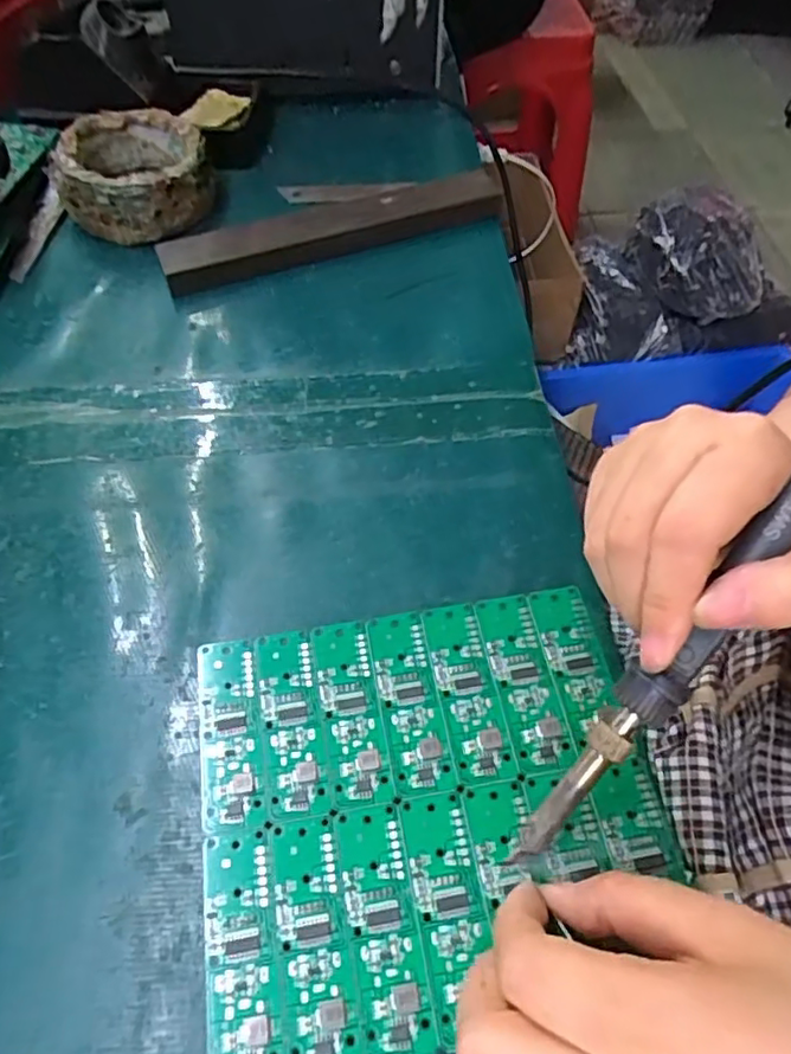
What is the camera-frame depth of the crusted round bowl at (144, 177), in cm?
42.5
